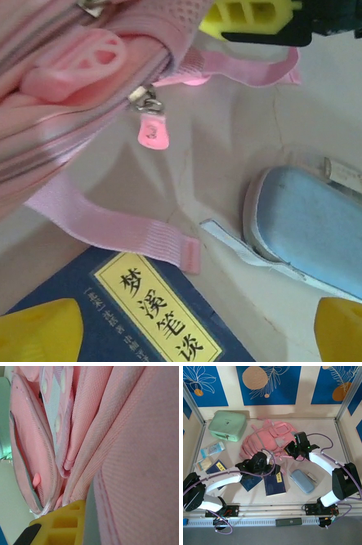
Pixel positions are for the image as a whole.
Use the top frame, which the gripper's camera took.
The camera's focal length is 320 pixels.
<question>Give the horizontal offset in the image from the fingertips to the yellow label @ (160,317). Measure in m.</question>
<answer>0.023 m left</answer>
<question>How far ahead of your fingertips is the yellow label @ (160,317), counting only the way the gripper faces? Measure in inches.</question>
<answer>3.1 in</answer>
